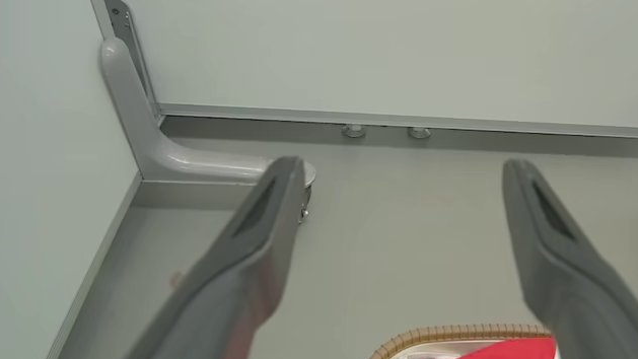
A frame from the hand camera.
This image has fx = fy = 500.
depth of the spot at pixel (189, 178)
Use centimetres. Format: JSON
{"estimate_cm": 61.7}

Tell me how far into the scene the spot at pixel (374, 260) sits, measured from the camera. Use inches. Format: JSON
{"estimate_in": 24.6}

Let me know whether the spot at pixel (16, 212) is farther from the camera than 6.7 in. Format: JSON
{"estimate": true}

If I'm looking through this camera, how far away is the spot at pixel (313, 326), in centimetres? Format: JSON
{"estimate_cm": 56.8}

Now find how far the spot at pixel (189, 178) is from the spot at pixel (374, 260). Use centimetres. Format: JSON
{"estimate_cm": 24.6}

